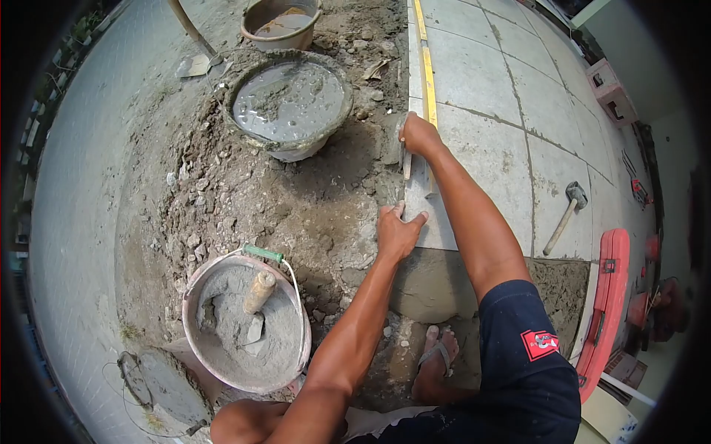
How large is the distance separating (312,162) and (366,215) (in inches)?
8.34

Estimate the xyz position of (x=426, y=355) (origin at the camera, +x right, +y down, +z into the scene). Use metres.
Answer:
(0.179, 0.350, 0.509)

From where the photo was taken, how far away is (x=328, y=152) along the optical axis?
0.614m

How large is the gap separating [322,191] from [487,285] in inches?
18.20

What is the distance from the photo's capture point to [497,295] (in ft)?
0.739

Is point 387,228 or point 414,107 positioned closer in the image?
point 387,228

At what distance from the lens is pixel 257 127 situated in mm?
424

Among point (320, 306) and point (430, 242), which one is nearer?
point (430, 242)

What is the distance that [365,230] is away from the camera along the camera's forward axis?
1.943 ft

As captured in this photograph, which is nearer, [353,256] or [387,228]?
[387,228]

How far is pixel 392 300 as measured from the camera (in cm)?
52.3

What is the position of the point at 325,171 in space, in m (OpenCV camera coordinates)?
(-0.091, -0.143, 0.608)

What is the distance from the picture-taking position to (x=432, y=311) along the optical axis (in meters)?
0.505

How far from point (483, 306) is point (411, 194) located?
0.328 metres

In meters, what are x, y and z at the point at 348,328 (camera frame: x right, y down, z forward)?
(-0.015, 0.160, 0.320)

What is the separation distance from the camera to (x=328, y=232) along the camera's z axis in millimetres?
587

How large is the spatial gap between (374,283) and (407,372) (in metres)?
0.399

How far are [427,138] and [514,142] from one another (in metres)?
0.380

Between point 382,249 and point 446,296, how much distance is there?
0.240 metres

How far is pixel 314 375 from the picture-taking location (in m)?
0.275

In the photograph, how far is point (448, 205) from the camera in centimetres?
34.3
